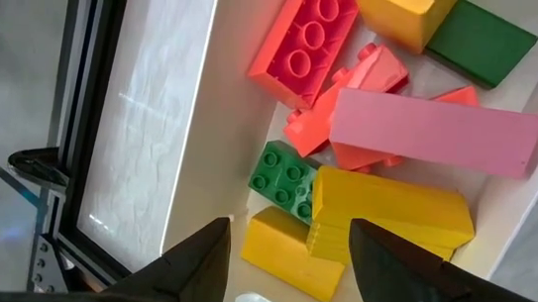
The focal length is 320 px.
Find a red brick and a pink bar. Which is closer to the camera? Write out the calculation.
Red brick: at (302, 50), depth ≈ 16.0 cm
Pink bar: at (434, 133), depth ≈ 13.1 cm
Depths: 13.1 < 16.0
Closer: pink bar
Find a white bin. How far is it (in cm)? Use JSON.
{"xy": [514, 223], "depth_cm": 12.1}
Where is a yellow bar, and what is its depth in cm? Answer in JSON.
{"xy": [394, 214], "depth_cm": 15.0}
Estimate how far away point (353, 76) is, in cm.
15.5
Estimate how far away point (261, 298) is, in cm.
17.9
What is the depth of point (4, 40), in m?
1.676
